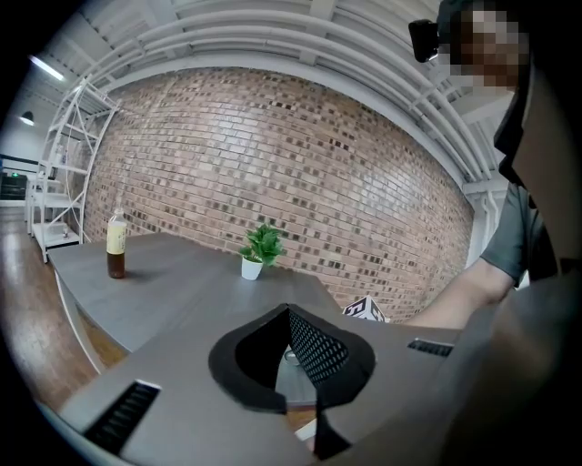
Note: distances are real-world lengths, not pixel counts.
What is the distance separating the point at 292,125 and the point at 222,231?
921 mm

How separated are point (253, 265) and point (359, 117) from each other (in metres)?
1.43

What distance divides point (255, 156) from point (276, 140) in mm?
189

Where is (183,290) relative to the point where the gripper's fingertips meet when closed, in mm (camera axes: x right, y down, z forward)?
(-360, 142, 254)

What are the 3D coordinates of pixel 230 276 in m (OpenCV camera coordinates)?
(-0.276, 0.206, 0.589)

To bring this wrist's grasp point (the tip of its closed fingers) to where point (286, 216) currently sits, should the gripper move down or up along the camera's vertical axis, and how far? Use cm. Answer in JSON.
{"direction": "up", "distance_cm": 15.9}

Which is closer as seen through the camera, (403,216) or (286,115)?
(286,115)

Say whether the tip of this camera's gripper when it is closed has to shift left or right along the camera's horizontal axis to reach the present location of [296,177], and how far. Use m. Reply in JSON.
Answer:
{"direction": "right", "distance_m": 0.038}

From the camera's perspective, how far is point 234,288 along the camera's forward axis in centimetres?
50.5

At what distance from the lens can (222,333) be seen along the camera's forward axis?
27.5 centimetres

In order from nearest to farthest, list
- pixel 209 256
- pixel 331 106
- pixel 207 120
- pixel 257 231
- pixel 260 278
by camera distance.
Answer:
pixel 257 231
pixel 260 278
pixel 209 256
pixel 207 120
pixel 331 106

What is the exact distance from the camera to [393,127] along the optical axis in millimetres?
966

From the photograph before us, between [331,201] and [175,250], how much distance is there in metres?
1.03

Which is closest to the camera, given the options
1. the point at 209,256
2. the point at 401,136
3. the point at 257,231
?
the point at 257,231

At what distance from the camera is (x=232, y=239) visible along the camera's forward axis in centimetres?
88.4

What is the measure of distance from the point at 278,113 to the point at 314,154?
43.0cm

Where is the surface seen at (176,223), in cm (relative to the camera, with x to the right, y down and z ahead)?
(-81.6, -6.0, 82.3)

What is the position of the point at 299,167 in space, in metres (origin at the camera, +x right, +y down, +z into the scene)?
(0.066, -0.444, 0.898)

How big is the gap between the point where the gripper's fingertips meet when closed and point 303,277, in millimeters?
818

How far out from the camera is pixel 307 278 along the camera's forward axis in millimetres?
879

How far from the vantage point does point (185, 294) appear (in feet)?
1.16

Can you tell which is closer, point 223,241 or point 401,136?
point 223,241

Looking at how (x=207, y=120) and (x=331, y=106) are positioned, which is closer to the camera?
(x=207, y=120)

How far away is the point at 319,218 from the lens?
3.098 feet

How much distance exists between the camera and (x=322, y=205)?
93.9 centimetres

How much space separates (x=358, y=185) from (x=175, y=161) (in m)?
1.41

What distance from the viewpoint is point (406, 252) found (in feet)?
3.53
